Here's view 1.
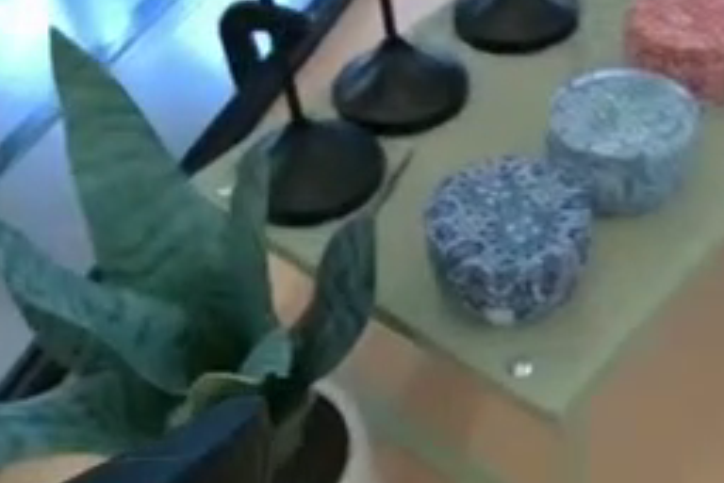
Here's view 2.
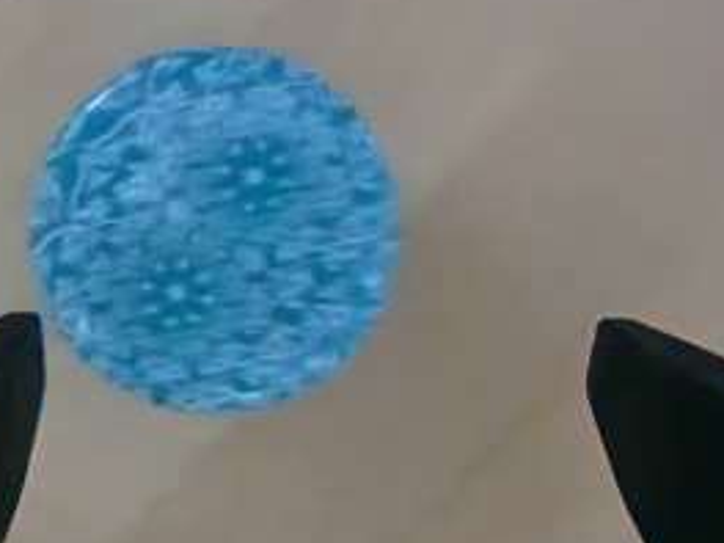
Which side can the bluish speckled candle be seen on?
left
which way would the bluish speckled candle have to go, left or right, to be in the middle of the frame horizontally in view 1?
left
